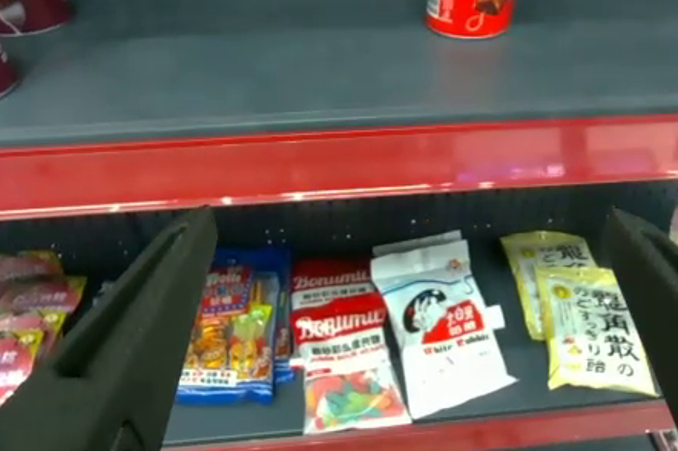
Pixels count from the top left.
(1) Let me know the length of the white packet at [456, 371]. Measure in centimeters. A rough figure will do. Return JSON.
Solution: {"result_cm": 21}
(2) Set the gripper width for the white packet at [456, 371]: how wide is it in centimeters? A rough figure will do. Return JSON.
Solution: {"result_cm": 13}
